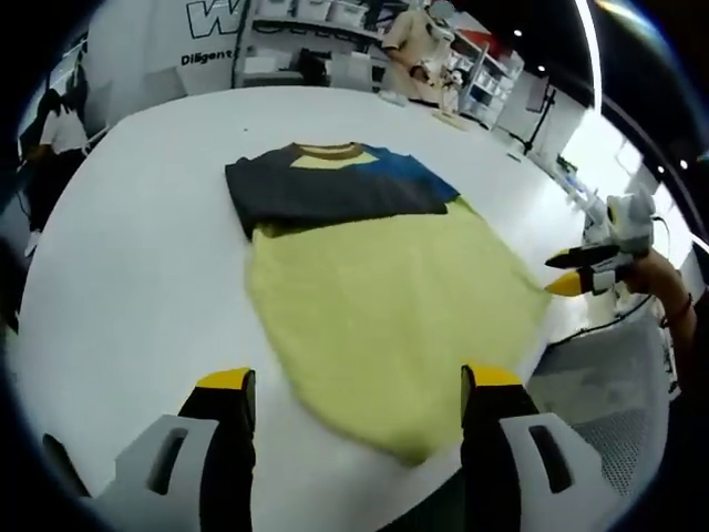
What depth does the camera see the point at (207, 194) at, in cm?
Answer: 23.8 centimeters.
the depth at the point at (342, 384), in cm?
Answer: Roughly 15.2 centimeters from the viewpoint.
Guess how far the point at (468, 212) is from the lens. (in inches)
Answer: About 14.0 inches.
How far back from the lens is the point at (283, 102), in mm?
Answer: Close to 555 millimeters.
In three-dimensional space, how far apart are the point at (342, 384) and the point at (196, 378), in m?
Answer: My estimate is 0.108 meters.
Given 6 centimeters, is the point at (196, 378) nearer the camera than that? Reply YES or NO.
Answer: NO
